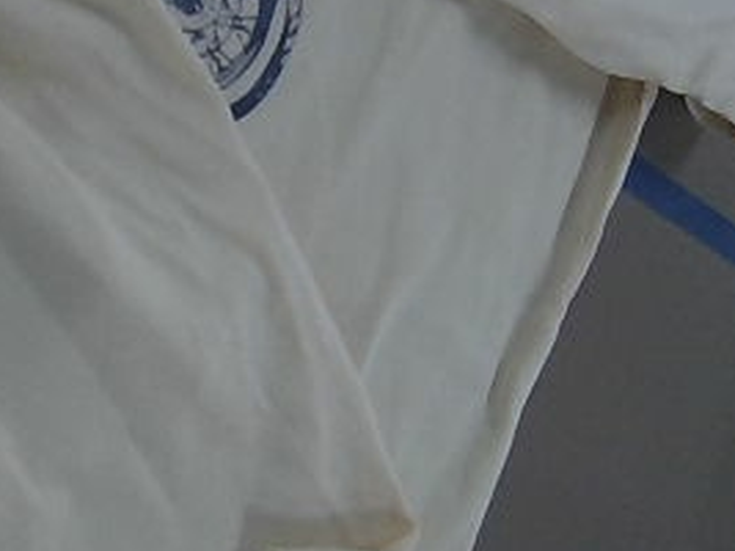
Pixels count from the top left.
Operator: From where this photo was taken, how far away is point (659, 508) in millimetres?
Robot: Close to 359 millimetres.
Operator: Which is more close to camera, point (403, 31) or point (604, 133)?
Robot: I'd say point (403, 31).
Operator: Who is nearer to the camera, point (425, 45) or point (606, 351)?
Robot: point (425, 45)
Operator: Straight-line distance, point (403, 31) to point (606, 351) in millimetres?
Robot: It's about 109 millimetres.
Operator: What's the distance between point (604, 133) and point (425, 45) in millimetres?
Robot: 63 millimetres
Operator: Estimate the camera's range to point (717, 81). Answer in millimetres.
Robot: That's 321 millimetres.
Operator: Could you tell me how far apart point (659, 508) and point (717, 81) really are in millimetres?
Robot: Close to 118 millimetres.
